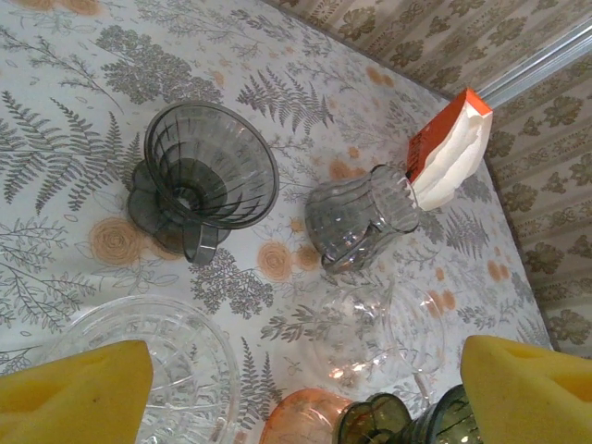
Input: How far off is the grey jug at pixel 356,217 from point 512,298?
Output: 46.6 cm
Input: Say the depth of point 559,206.
Output: 74.1 cm
Input: Determine whether point 454,279 is positioned at a distance of less than 20 cm from the camera.
Output: no
Input: whether point 28,249 is farther from the viewer than the grey jug at pixel 356,217
Output: no
Input: Estimate the distance between the camera and point 286,365.
Output: 33.0 cm
Input: What's the depth to point 550,388?
Output: 6.4 cm
Input: Point 454,279 from point 550,388, distance?
Output: 53.0 cm
